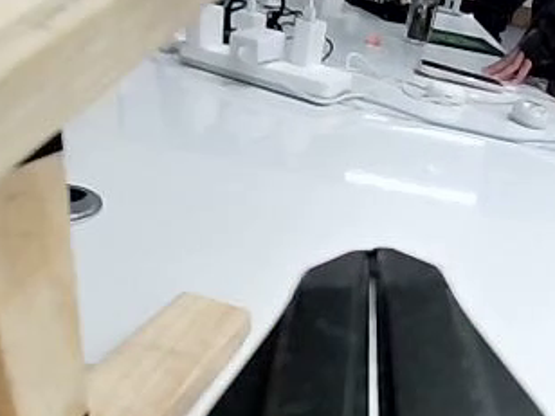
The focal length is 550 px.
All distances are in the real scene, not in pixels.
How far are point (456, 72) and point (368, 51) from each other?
14.8 cm

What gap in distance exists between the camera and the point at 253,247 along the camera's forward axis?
0.332m

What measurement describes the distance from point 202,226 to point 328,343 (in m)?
0.284

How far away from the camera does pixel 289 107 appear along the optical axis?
583 millimetres

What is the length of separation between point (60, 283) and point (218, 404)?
0.083 meters

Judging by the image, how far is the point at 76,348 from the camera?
0.148 m

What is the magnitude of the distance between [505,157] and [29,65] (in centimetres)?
52.5

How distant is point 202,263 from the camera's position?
1.021 ft

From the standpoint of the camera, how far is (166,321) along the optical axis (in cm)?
22.8

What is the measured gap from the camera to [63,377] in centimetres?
14.6

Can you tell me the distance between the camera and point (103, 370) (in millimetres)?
202

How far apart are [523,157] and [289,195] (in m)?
0.295

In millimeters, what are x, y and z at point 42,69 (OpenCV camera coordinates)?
(-39, -23, 99)

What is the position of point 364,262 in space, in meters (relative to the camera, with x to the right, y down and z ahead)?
(0.014, 0.009, 0.088)

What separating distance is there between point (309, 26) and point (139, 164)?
0.362m

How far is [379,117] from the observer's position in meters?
0.598

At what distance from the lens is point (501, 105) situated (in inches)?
28.92

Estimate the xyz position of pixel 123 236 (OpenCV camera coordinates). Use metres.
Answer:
(-0.087, 0.017, 0.326)
